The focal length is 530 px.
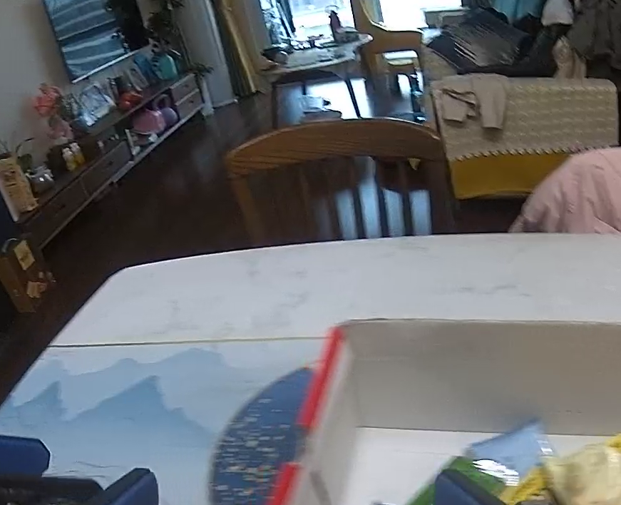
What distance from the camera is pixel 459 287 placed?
55.5cm

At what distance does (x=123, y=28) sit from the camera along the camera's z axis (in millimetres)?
3820

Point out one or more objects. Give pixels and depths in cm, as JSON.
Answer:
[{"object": "pale crumpled bag", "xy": [602, 481], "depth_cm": 26.0}, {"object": "white table", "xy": [381, 274], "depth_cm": 60.3}, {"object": "light blue sachet", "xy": [512, 446], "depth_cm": 33.7}]

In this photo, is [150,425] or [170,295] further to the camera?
[170,295]

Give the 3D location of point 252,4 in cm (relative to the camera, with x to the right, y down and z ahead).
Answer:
(-52.6, -237.5, 464.5)

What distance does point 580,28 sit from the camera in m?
1.698

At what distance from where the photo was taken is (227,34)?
4619 millimetres

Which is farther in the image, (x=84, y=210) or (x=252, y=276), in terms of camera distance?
(x=84, y=210)

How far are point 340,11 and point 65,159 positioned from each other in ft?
9.201

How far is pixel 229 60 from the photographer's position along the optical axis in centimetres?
472.7

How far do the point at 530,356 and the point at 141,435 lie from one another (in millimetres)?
346

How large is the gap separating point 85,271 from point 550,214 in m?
2.266

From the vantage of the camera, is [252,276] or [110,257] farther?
[110,257]

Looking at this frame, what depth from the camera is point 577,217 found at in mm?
759

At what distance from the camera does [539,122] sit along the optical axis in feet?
5.856

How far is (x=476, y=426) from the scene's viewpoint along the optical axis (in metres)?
0.380

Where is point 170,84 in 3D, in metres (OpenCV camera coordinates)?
(-1.095, -1.382, 4.045)

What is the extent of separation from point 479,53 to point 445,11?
228.9 centimetres
